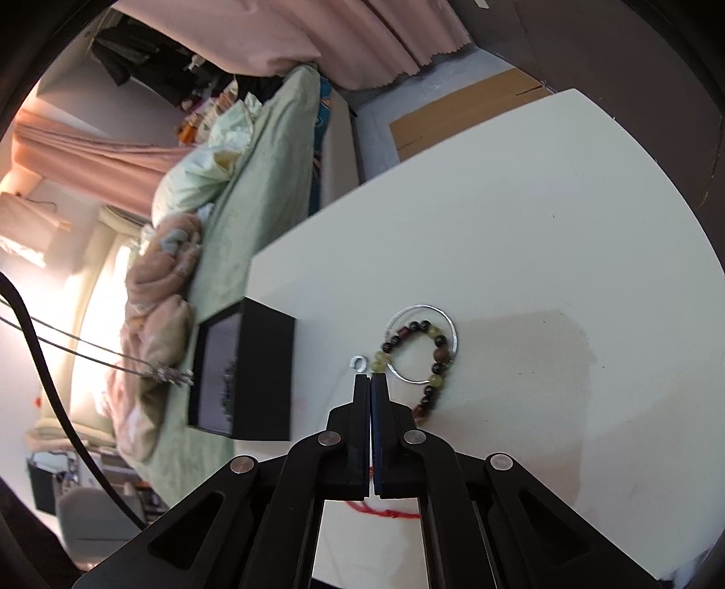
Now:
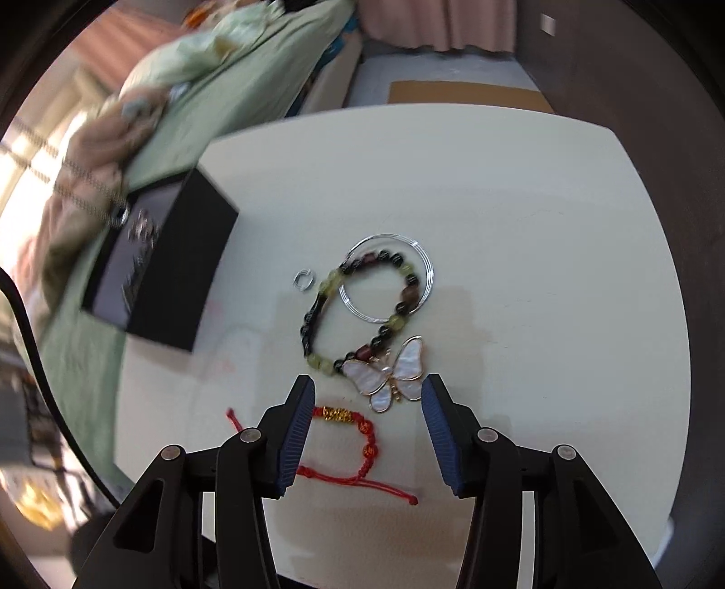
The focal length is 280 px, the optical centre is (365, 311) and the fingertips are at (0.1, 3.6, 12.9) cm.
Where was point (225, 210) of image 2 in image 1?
[283, 320]
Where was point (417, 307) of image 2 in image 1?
[450, 362]
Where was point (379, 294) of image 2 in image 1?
[418, 359]
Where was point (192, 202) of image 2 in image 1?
[253, 325]
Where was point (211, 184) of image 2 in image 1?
[264, 304]
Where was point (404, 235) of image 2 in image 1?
[425, 302]
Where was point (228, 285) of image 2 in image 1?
[305, 384]
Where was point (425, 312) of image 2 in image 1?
[459, 364]
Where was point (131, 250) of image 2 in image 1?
[218, 372]
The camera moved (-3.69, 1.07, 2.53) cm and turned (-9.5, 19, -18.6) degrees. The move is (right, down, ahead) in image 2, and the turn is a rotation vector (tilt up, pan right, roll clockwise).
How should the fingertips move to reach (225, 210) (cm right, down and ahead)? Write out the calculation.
In image 1: (283, 320)
Lens distortion: too large to triangulate
Estimated depth: about 17.2 cm
Right of the camera: about -10.0 cm
Down from the camera: about -7.2 cm
From the fingertips = (right, down, depth) - fingertips = (-10.0, -7.2, 17.2) - (0.1, 3.6, 12.9) = (-10.1, -10.8, 4.3) cm
Between the fingers? no
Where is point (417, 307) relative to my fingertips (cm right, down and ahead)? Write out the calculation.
In image 1: (450, 362)
Lens distortion: small
With the camera's turn undone = (450, 362) rotated by (9.5, -19, 18.6) degrees = (343, 323)
Shift in x = 343 - 417 = -74 px
Pixels from centre = 343 - 365 = -22 px
Depth = (focal length * move right - pixels from centre * move ahead) / shift = (280 * (-3.69) - (-22) * 2.53) / (-74) = (-1033.2 - (-55.66)) / (-74) = -977.54 / (-74) = 13.2 cm
Right of the camera = (x - centre x) * depth / focal length = (417 - 365) * 13.2 / 280 = 2.5 cm
Down from the camera = (y - centre y) * depth / focal length = (307 - 311) * 13.2 / 280 = -0.2 cm
From the fingertips = (right, down, depth) - fingertips = (2.5, -0.2, 13.2) - (0.1, 3.6, 12.9) = (2.4, -3.8, 0.3) cm
Between the fingers? no
